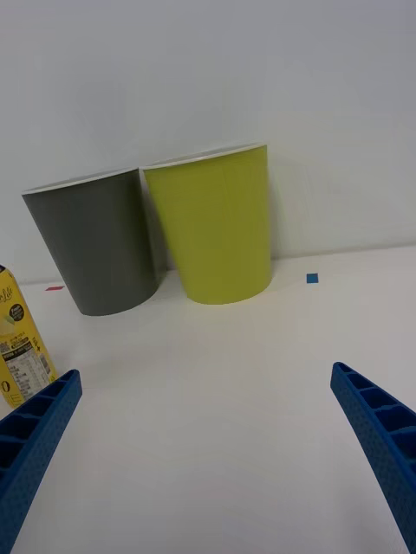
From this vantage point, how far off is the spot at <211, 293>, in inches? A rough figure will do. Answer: 22
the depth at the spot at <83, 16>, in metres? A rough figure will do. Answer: 0.56
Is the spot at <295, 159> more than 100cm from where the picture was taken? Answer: no
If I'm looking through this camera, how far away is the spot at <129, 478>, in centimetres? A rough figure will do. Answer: 30
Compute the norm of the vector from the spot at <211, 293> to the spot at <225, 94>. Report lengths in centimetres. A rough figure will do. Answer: 34
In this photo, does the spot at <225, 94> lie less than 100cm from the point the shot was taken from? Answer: yes
